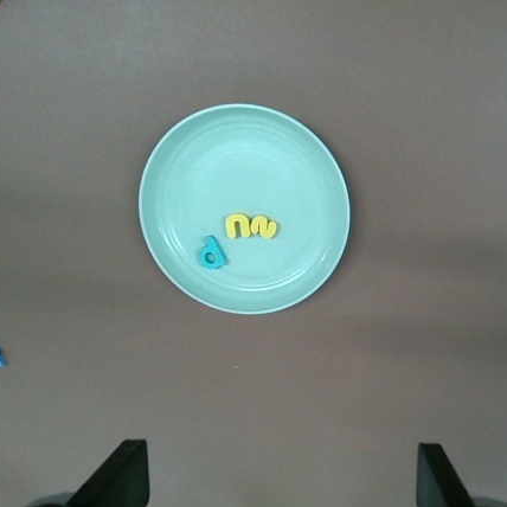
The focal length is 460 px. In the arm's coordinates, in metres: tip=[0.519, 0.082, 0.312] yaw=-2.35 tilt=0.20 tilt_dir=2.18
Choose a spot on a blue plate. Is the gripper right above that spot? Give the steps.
Blue plate: at (249, 160)
Spot straight below the gripper: (313, 252)
Gap right in the picture ≈ -0.060 m
Gap up in the picture ≈ 0.089 m
Picture right, in the arm's axes = (cos(yaw), sin(yaw)) = (cos(-2.35), sin(-2.35)) = (-0.703, -0.711)
Picture up, in the arm's axes = (-sin(yaw), cos(yaw)) = (0.711, -0.703)
Move = gap right × picture right + gap up × picture up = -0.060 × (-0.703, -0.711) + 0.089 × (0.711, -0.703) = (0.105, -0.020) m
New position = tip + move = (0.519, 0.082) + (0.105, -0.020) = (0.624, 0.062) m
Length of the move = √(0.105² + (-0.020)²) = 0.107 m
Lined up (within 0.02 m)? 0.107 ≥ 0.02, so no
